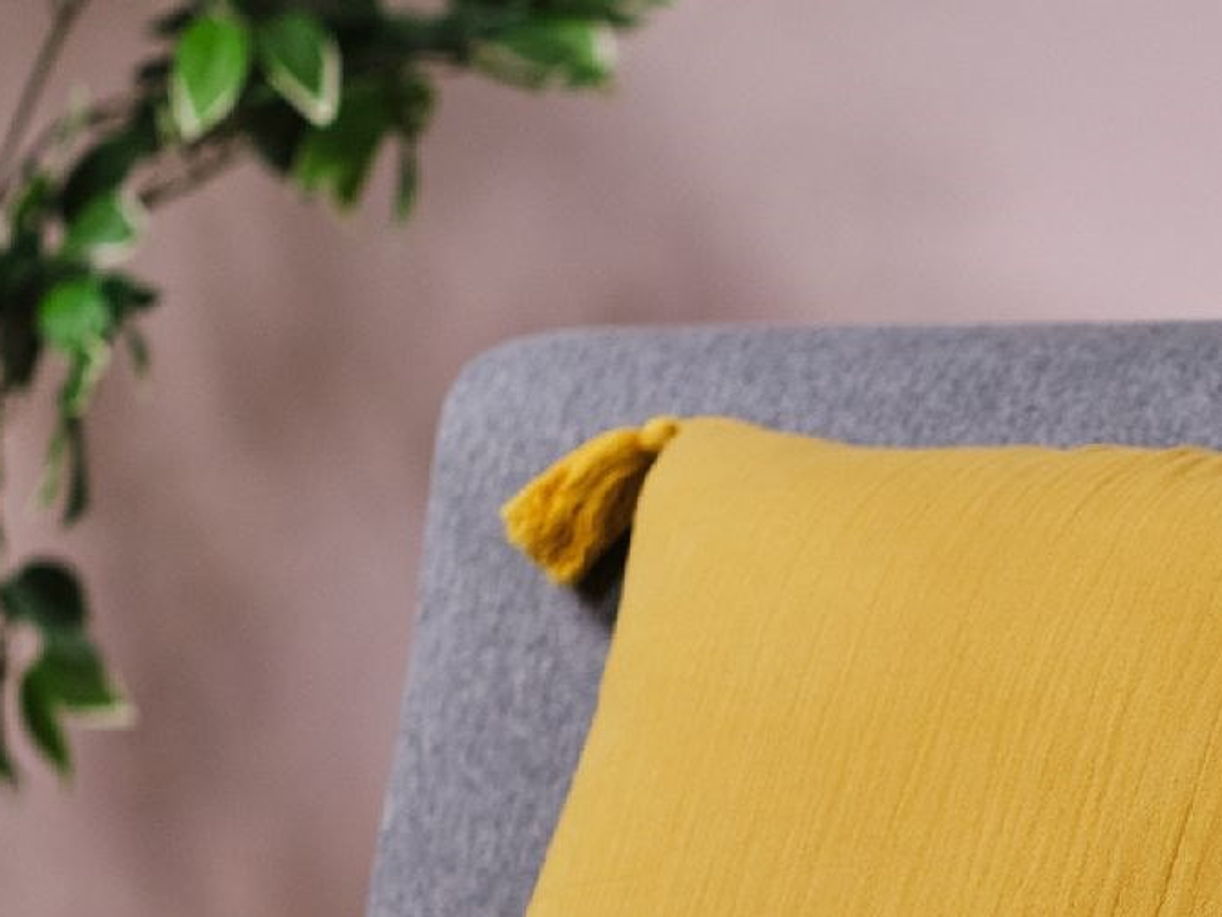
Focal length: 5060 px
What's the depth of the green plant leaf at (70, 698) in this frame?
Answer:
2.03m.
